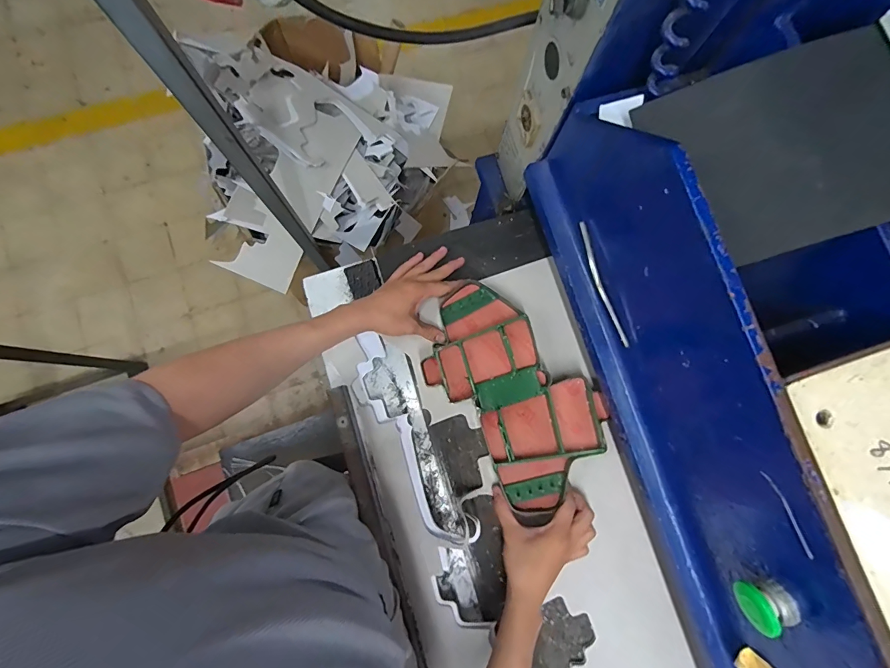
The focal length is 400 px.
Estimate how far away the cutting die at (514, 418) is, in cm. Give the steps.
Endpoints: (430, 299), (563, 501)
Real span: about 33.1 cm
Apparent span = sqrt((563 - 430)^2 + (501 - 299)^2) = 242 px
Depth = focal length * real span / apparent span = 400 * 33.1 / 242 = 54.7 cm
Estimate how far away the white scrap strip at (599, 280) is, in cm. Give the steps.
Endpoints: (578, 223), (624, 346)
Real span: about 14.8 cm
Apparent span = sqrt((624 - 578)^2 + (346 - 223)^2) = 131 px
Depth = focal length * real span / apparent span = 400 * 14.8 / 131 = 45.2 cm
